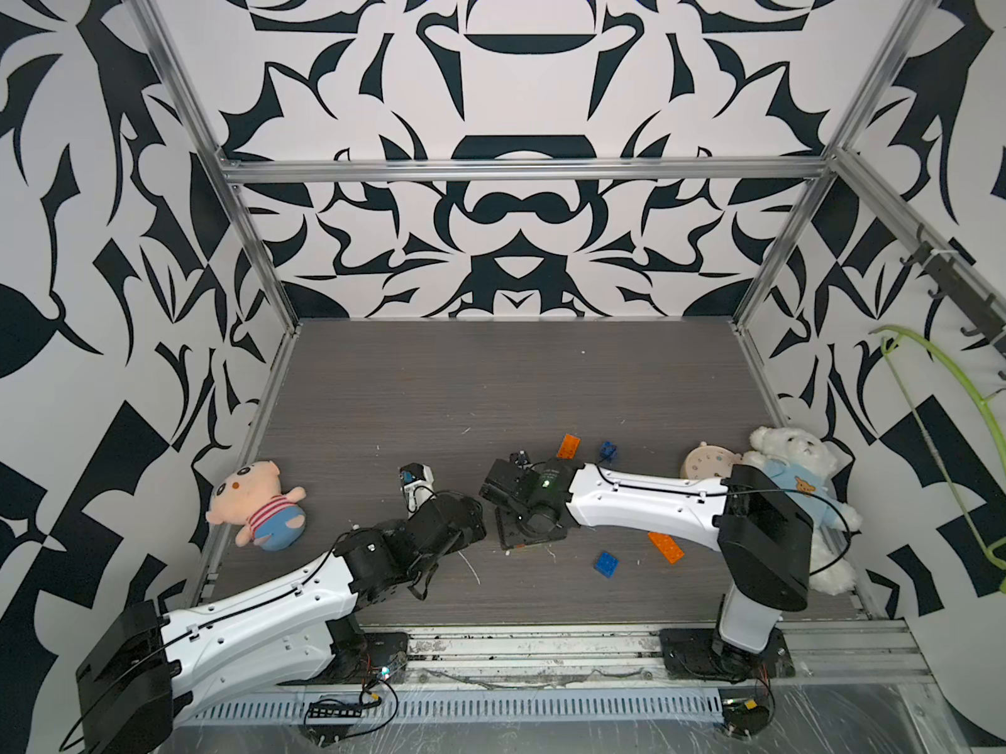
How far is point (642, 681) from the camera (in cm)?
73.6
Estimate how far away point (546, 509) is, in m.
0.60
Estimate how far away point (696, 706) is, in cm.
71.8
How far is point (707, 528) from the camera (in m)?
0.47
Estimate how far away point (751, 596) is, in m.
0.50
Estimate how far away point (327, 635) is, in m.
0.64
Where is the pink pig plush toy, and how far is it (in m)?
(273, 517), 0.823 m
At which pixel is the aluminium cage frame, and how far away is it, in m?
(507, 656), 0.767 m
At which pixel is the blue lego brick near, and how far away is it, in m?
(607, 565), 0.829 m
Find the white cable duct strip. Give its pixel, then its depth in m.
(678, 700), 0.722 m
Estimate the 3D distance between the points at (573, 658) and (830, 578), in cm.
43.0
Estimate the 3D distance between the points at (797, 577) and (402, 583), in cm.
42.7
